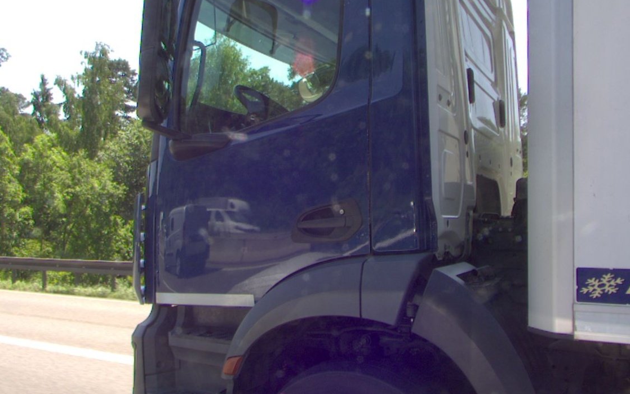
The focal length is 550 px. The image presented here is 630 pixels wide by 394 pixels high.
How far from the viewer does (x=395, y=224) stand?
201 centimetres

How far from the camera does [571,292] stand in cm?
240

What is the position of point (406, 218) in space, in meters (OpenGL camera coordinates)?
(0.33, -0.08, -2.02)

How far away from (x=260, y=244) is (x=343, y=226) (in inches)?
16.0

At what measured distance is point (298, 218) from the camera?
2.23m

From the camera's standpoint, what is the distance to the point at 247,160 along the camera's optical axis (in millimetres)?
2363

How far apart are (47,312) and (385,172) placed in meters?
9.46

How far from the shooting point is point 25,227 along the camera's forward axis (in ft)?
123

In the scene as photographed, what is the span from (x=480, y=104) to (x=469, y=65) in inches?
6.2

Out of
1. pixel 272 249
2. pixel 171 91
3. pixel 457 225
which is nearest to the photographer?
pixel 457 225

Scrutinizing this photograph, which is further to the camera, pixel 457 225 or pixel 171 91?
pixel 171 91

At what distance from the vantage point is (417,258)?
1992 millimetres

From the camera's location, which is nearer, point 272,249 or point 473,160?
point 473,160

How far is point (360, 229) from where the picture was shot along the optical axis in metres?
2.08

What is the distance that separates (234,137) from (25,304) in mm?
10456

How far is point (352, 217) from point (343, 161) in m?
0.22

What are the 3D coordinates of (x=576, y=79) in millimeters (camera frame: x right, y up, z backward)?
(794, 342, -1743)

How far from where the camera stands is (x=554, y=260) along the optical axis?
2.48 meters

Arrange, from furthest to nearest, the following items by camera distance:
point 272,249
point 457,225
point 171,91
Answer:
point 272,249 → point 171,91 → point 457,225

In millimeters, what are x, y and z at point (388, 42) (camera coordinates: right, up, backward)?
(271, 545, -2081)

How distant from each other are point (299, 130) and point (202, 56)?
54cm

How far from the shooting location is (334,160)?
214 cm
